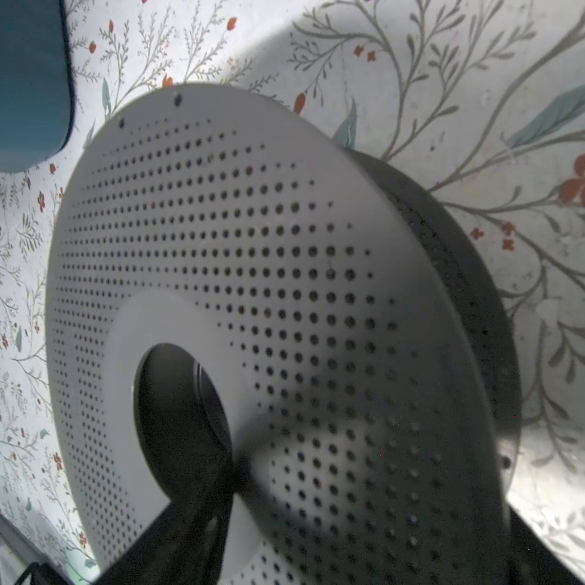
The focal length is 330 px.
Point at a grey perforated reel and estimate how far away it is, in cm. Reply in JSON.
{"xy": [251, 248], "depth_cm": 8.1}
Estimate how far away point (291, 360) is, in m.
0.077
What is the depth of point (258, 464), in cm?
8.6
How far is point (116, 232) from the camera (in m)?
0.112
